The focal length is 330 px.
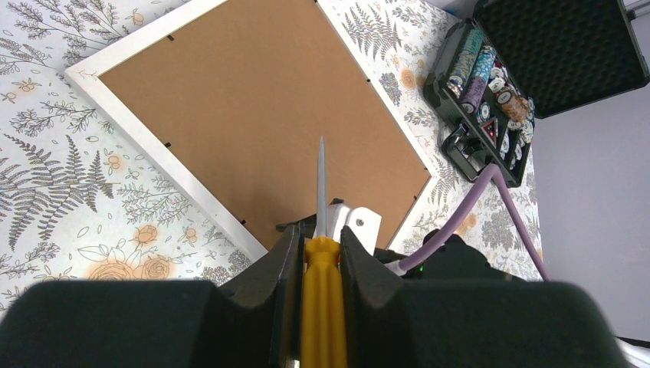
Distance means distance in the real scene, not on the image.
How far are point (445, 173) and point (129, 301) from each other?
686 mm

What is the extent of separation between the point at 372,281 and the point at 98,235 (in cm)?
33.9

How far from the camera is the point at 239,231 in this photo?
1.261 ft

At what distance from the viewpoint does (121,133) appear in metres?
0.337

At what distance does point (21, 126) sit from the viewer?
0.972ft

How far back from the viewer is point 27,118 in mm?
300

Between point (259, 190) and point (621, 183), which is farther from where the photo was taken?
point (621, 183)

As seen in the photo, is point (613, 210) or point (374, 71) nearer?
point (374, 71)

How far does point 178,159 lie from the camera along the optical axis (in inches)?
14.15

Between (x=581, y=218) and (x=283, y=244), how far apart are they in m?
1.026

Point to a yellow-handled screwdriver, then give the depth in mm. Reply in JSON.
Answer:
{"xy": [321, 307], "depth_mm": 101}

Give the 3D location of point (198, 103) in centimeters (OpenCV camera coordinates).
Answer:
(-14.8, -9.7, 37.7)

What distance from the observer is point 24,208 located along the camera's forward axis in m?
0.293

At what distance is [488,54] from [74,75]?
711mm

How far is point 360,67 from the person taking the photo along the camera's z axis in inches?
21.03

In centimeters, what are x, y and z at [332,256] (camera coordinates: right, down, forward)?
(0.2, 2.6, 12.3)

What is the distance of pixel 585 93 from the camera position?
0.723m

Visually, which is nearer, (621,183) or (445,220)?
(445,220)
